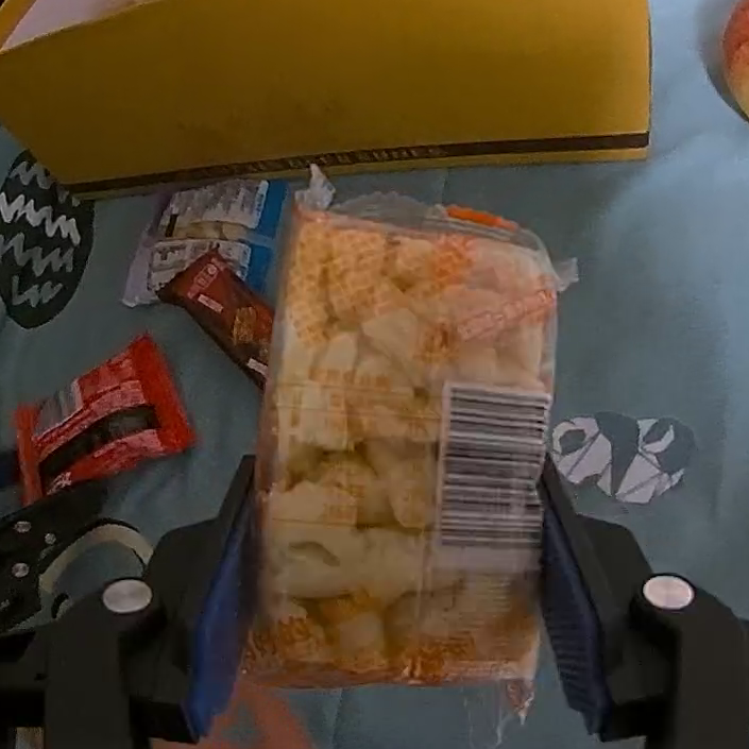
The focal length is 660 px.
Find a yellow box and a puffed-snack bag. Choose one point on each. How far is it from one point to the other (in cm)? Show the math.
Yellow box: pixel (367, 90), depth ~ 25.5 cm
Puffed-snack bag: pixel (409, 452), depth ~ 9.6 cm
Gap in the image plane ~ 11.0 cm
Depth gap = 25.5 - 9.6 = 15.9 cm
Distance = sqrt(gap in the image plane**2 + depth gap**2) = sqrt(11.0**2 + 15.9**2) = 19.3 cm
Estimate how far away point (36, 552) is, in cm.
20.8
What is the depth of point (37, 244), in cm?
35.9
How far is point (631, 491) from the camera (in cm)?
20.9
